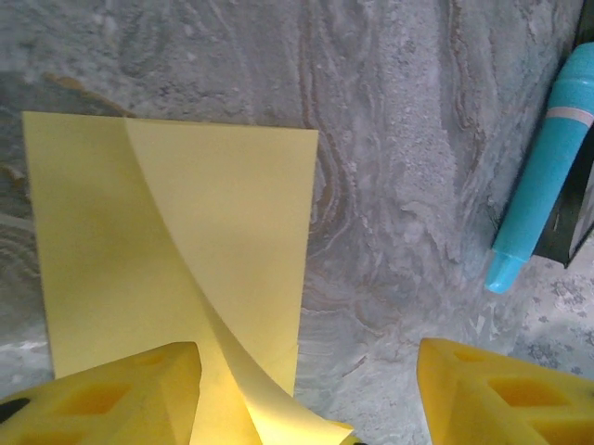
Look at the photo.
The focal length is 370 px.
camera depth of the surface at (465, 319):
35.9 centimeters
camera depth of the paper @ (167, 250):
11.8 centimeters
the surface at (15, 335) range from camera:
9.5 centimeters
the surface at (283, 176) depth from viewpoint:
14.3 centimeters
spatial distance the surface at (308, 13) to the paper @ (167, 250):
9.7 centimeters
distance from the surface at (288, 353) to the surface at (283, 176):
8.8 centimeters
